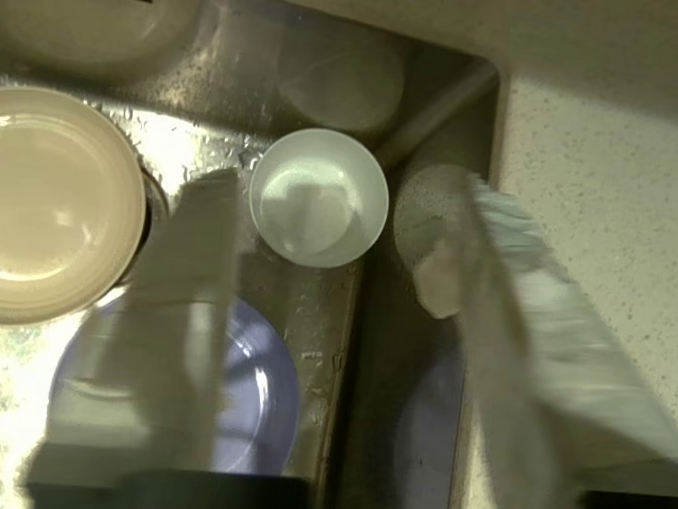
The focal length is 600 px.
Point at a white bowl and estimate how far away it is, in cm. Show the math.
Pixel: (318, 197)
Edge pixels: (319, 128), (319, 268)
Size in pixels = 268 − 128 = 140 px
Actual size ≈ 12.2 cm
Distance from the camera = focal length × actual size / size in pixels = 600 × 12.2 / 140 = 52.3 cm
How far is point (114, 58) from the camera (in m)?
0.467
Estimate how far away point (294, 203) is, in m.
0.539
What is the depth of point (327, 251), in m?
0.527
